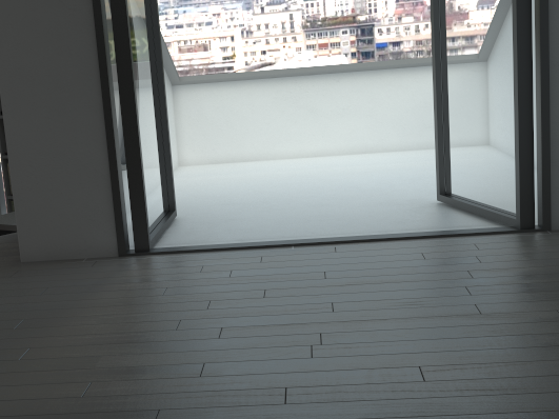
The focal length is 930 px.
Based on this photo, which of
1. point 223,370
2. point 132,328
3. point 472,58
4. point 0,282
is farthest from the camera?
point 472,58

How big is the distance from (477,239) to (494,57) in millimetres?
18201

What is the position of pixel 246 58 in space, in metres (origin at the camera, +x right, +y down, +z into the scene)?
(-0.76, -3.48, 21.65)

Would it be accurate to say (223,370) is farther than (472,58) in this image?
No

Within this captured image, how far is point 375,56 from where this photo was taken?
20921mm

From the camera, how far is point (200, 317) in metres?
3.57

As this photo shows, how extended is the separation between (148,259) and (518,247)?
1.79 meters

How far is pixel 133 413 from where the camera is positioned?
2625 millimetres

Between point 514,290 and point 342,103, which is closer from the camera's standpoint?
point 514,290

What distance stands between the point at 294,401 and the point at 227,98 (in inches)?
242

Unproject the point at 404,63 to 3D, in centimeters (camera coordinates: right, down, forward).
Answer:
(111, -129, 840)

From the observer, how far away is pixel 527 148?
15.4 ft

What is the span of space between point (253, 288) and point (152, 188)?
27.0 ft

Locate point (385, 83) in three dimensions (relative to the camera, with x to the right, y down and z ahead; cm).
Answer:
(95, -113, 851)

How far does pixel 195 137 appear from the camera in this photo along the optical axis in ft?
28.3

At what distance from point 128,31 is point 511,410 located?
2.92m

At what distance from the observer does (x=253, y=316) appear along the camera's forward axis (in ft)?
11.6

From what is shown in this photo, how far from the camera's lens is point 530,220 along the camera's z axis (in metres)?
4.74

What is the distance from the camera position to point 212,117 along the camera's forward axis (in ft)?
28.2

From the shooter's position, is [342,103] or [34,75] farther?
[342,103]

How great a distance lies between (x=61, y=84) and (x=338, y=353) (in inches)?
92.3

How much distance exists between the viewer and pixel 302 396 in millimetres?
2678

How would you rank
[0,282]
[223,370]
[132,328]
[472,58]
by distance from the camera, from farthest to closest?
[472,58] > [0,282] > [132,328] > [223,370]
